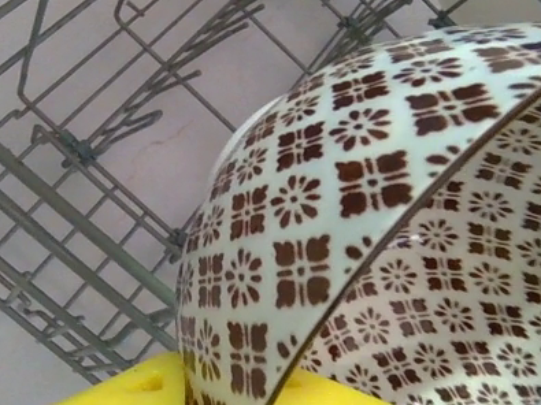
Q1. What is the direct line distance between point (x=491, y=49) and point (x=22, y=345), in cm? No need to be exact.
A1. 36

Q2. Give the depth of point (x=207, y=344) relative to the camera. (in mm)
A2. 75

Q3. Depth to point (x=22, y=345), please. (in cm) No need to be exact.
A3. 35

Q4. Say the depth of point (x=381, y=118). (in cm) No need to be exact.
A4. 7

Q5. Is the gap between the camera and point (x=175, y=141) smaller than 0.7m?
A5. Yes

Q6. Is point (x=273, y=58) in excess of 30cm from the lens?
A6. Yes

